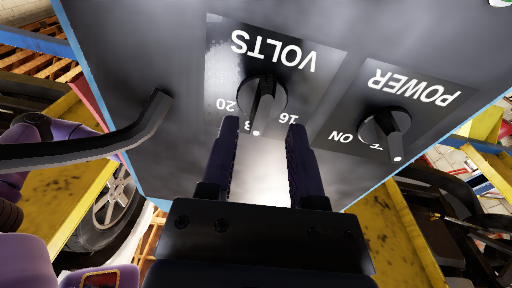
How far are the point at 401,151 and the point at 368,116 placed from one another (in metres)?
0.037

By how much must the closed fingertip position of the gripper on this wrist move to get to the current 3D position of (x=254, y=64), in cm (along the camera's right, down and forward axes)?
(-0.6, -4.8, 0.8)

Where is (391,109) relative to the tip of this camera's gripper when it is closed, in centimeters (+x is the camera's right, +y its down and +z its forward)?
(10.3, -1.7, 2.1)

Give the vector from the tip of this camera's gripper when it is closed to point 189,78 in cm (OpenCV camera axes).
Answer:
(-5.8, -4.2, 2.1)

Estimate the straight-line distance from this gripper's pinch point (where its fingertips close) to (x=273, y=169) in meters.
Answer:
0.114

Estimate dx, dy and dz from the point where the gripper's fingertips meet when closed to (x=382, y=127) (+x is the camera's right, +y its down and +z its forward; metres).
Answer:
(0.092, -0.002, 0.015)

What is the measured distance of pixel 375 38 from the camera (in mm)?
123

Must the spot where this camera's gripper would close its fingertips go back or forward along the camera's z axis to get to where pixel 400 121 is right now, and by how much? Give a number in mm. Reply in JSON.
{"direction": "forward", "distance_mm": 28}

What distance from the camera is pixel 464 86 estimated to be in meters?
0.141

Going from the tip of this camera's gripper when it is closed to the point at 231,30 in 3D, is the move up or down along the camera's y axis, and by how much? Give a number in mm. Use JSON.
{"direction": "up", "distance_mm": 63}

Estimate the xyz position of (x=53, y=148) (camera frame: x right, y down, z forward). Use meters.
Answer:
(-0.129, 0.003, 0.121)

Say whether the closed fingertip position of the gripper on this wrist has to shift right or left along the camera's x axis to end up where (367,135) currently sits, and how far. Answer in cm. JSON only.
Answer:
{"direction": "right", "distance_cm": 9.6}

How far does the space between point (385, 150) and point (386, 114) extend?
34 millimetres

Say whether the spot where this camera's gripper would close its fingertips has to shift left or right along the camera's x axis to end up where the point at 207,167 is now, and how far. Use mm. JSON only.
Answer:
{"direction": "left", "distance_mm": 28}

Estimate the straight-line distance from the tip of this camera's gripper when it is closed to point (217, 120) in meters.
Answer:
0.066

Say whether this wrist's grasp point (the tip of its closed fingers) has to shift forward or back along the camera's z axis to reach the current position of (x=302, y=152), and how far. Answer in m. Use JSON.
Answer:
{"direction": "back", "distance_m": 0.024}

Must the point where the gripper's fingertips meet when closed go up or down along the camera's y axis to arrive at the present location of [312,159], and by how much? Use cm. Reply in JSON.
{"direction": "down", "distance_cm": 1.9}

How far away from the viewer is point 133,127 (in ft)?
0.502

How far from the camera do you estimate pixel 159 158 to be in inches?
9.12

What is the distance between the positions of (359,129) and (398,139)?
0.031m
